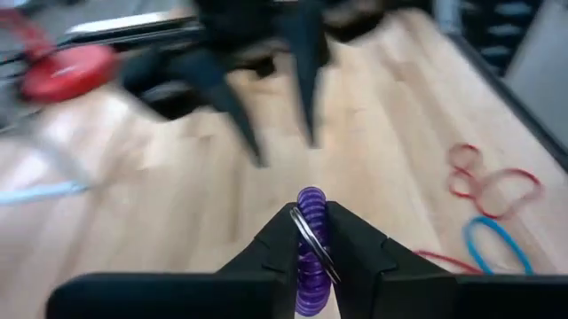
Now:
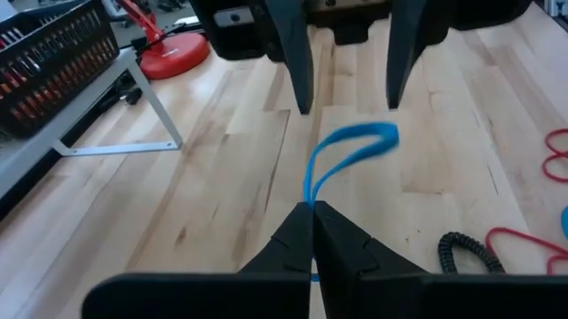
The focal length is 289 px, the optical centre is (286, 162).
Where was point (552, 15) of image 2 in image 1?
[443, 31]
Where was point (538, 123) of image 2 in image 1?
[440, 138]
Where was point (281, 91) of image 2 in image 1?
[202, 116]
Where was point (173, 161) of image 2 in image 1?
[79, 207]
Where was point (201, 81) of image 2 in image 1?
[106, 106]
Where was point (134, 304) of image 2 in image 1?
on the gripper
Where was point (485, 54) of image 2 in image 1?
[392, 69]
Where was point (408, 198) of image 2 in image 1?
hidden
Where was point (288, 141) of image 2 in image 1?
[213, 173]
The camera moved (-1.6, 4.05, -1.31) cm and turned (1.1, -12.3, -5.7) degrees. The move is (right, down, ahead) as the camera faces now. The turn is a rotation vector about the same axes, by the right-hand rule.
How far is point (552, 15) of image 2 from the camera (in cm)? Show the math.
Same point in image 1: (443, 31)
Lens distortion: small
With the camera's turn undone = (443, 31) rotated by (-1.1, 12.3, 5.7) degrees = (549, 39)
Disparity in y = 39 - 15 = 24 px
Pixels from centre = 39 - 162 = -123 px
Depth = (focal length * move down - pixels from centre * move ahead) / disparity = (289 * 4.05 - (-123) * (-1.31)) / 24 = (1170.45 - 161.13) / 24 = 1009.32 / 24 = 42.1 cm
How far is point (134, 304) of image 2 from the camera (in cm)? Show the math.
Same point in image 1: it moves with the camera, so can't triangulate
Depth by eye ≈ 3.5 cm
